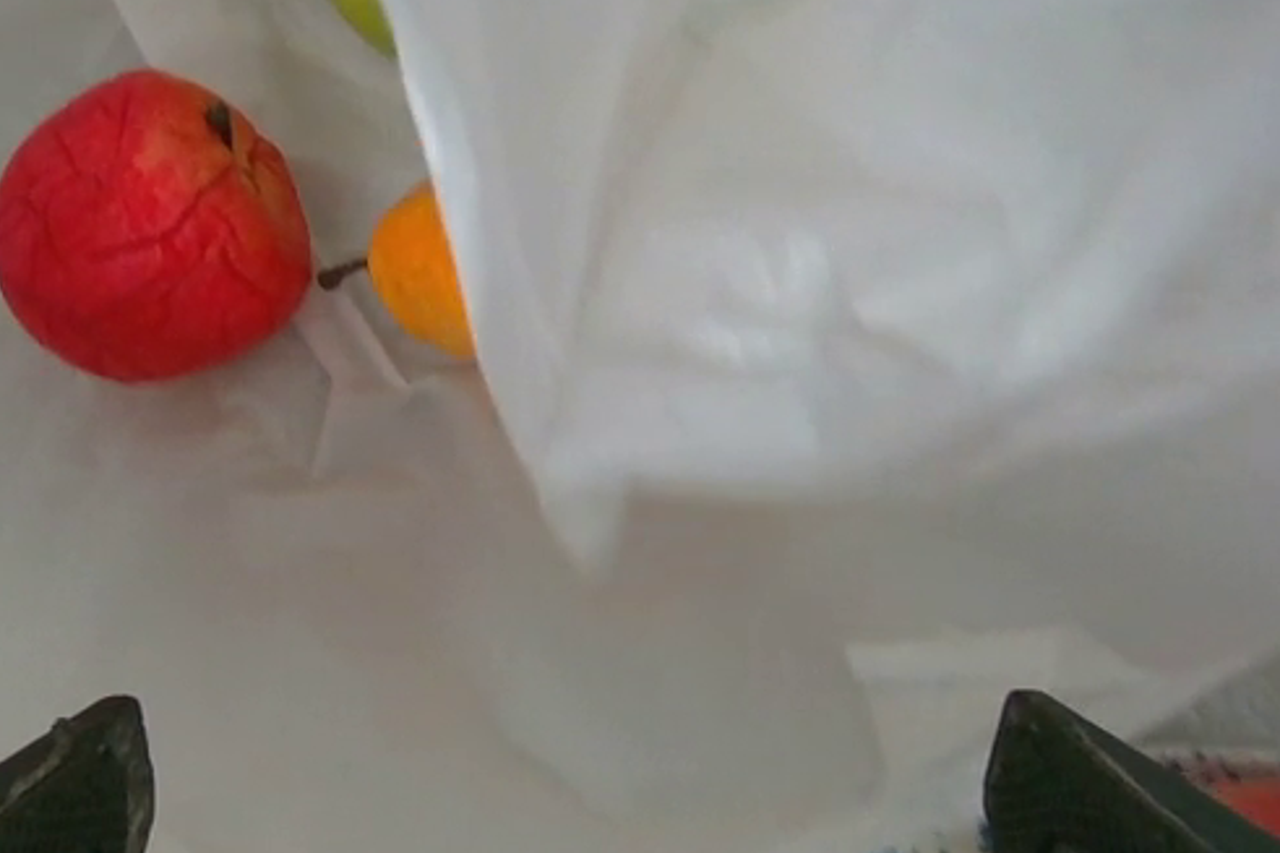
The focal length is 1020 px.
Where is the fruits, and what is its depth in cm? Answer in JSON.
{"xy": [149, 225], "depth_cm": 19.1}
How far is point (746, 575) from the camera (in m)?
0.201
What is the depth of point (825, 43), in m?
0.222
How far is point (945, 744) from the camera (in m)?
0.185
